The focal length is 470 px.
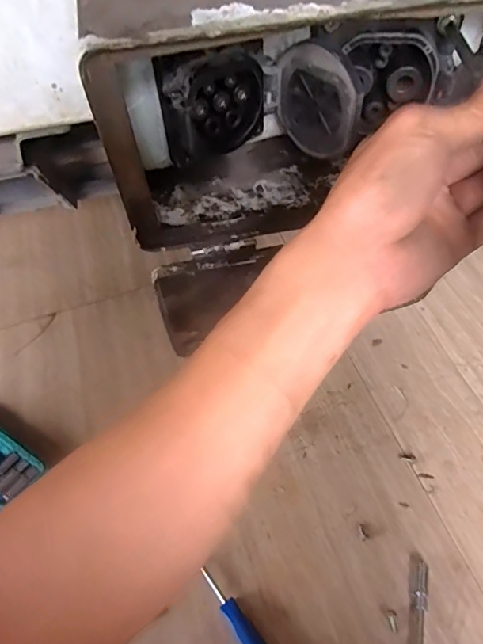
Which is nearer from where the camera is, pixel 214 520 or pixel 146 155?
pixel 214 520

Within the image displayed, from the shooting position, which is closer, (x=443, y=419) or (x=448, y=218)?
(x=448, y=218)

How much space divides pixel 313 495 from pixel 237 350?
0.459m

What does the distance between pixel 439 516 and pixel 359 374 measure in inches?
9.02

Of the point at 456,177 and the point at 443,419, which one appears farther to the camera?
the point at 443,419

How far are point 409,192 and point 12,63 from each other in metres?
0.346

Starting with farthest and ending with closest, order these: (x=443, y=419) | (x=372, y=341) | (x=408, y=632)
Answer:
(x=372, y=341)
(x=443, y=419)
(x=408, y=632)

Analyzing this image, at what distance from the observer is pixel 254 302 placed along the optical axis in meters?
0.232

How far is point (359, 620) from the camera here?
1.669 feet

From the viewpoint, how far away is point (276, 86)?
0.321 metres

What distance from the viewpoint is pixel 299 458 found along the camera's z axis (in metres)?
0.646

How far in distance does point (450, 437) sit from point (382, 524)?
15.6 centimetres

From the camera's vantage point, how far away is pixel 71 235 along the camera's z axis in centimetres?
98.3

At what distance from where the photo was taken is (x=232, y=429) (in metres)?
0.214

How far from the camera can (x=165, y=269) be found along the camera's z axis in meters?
0.322

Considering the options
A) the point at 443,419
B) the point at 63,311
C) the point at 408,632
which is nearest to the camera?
the point at 408,632

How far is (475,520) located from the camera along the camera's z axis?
56.0 centimetres

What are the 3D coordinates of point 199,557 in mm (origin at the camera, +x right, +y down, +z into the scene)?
(-19, 110, 213)

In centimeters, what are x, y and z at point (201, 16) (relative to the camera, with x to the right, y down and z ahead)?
(-1.8, -14.1, 23.4)

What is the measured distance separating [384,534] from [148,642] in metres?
0.302

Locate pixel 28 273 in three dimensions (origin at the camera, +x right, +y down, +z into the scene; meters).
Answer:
(-0.403, -0.086, 0.929)

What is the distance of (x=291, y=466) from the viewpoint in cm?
64.0

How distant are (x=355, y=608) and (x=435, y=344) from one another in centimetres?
40.7
